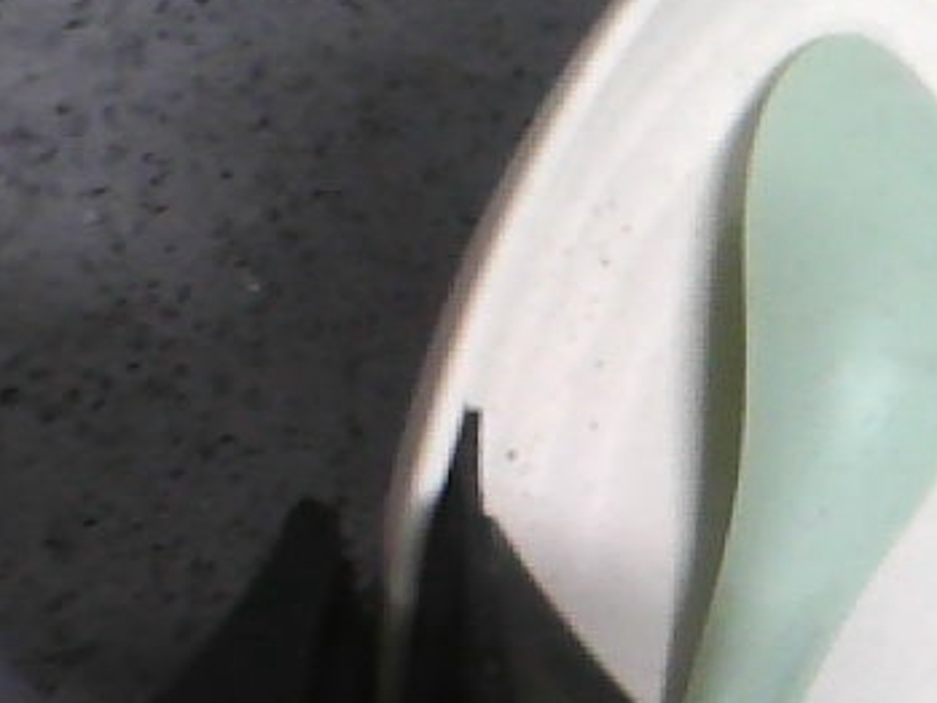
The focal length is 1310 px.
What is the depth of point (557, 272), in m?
0.155
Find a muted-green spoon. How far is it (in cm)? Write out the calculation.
Pixel: (868, 261)
Endpoints: (811, 676), (890, 53)
Size in the image = √((890 − 811)² + (676 − 53)²) = 628 px
Real size ≈ 8.7 cm
Distance = focal length × real size / size in the image = 1310 × 8.7 / 628 = 18.1 cm
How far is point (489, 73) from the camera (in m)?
0.215
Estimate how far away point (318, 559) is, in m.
0.110
